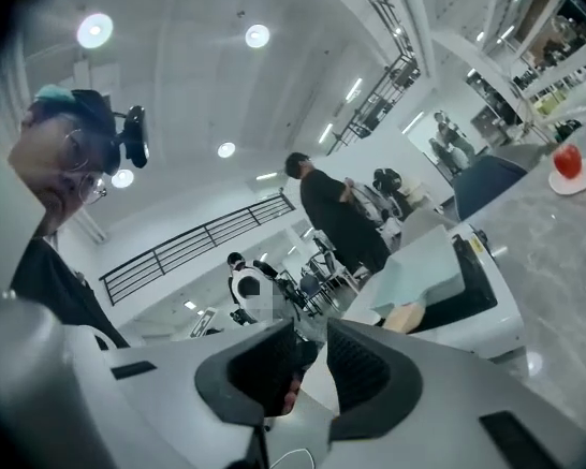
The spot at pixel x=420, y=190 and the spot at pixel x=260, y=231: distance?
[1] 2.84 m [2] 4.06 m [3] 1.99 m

2

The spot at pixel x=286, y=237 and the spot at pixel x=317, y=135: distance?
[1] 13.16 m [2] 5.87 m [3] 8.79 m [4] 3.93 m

4

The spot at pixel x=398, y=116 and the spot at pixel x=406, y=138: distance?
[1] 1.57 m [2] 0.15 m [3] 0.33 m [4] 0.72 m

1

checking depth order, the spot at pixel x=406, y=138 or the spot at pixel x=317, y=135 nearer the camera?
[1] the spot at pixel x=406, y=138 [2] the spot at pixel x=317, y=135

1

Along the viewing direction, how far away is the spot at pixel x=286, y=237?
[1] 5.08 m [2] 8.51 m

1

